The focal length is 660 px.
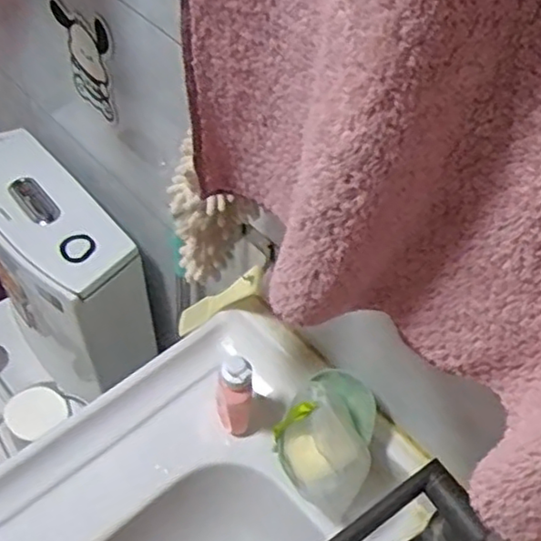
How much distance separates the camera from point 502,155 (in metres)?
0.267

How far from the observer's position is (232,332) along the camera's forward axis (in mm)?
768

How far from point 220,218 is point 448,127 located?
26.7 centimetres

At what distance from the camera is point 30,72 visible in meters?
1.276

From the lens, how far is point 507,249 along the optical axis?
0.939 feet

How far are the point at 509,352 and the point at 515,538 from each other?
3.41 inches

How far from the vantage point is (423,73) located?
23.4 cm

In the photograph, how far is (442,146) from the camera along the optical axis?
26.8 cm

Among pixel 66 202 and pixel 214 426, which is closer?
pixel 214 426

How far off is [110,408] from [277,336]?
198 millimetres

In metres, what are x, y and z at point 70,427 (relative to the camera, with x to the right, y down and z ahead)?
(-0.206, 0.162, 0.685)

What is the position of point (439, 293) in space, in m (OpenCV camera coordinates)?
(0.087, 0.012, 0.335)

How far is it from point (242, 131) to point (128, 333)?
2.845 ft

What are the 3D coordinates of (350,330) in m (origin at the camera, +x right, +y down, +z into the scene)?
(0.086, 0.065, 0.711)

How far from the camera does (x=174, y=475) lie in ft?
2.256

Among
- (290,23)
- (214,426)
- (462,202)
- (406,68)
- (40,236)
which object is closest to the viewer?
(406,68)

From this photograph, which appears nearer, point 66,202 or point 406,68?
point 406,68

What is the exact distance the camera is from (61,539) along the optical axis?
0.635 metres

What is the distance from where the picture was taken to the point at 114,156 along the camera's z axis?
43.40 inches

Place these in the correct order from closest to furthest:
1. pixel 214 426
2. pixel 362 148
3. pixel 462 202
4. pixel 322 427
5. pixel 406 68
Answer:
pixel 406 68 → pixel 362 148 → pixel 462 202 → pixel 322 427 → pixel 214 426

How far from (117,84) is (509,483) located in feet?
2.153

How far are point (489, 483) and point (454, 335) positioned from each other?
0.076 meters
